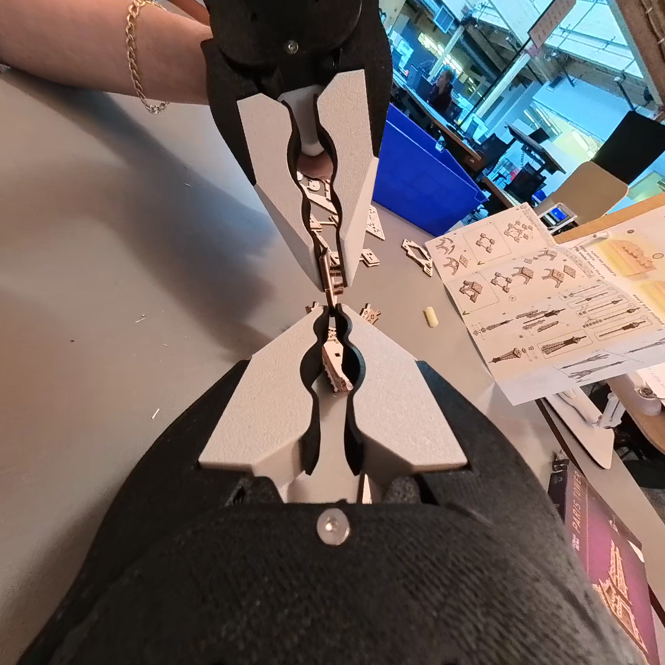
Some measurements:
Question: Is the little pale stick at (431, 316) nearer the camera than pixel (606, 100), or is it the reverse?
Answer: little pale stick at (431, 316)

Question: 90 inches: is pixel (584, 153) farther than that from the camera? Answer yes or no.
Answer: Yes.

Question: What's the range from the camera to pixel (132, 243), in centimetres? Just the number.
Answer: 18

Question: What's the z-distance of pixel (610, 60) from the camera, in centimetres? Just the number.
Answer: 469

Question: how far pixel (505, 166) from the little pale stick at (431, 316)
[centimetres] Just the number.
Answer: 557

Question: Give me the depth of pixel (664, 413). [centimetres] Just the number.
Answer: 27

